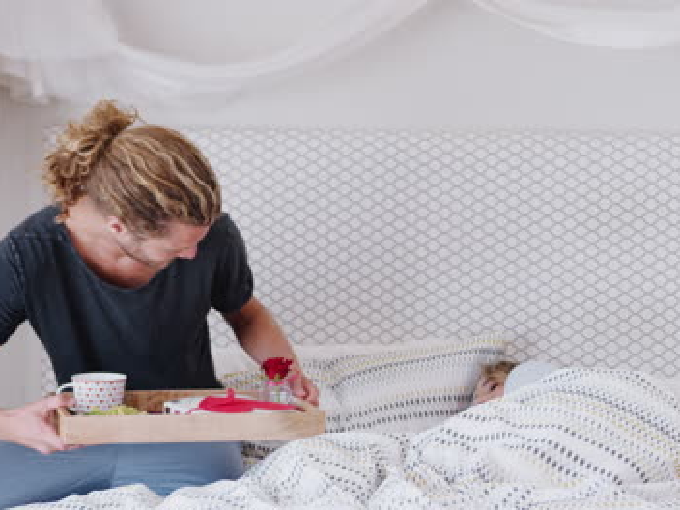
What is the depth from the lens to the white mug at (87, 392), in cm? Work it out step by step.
Opposite edges: (56, 392), (124, 392)
Real span parallel to the image plane ≈ 12.4 cm
Apparent span = 124 - 56 = 68 px
Focal length ≈ 970 px
Distance from the camera = focal length * real span / apparent span = 970 * 12.4 / 68 = 176.9 cm
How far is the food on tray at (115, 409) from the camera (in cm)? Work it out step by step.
Opposite edges: (85, 413), (145, 412)
Real span parallel to the image plane ≈ 10.8 cm
Apparent span = sqrt((145 - 85)^2 + (413 - 412)^2) = 60 px
Distance from the camera = focal length * real span / apparent span = 970 * 10.8 / 60 = 174.6 cm
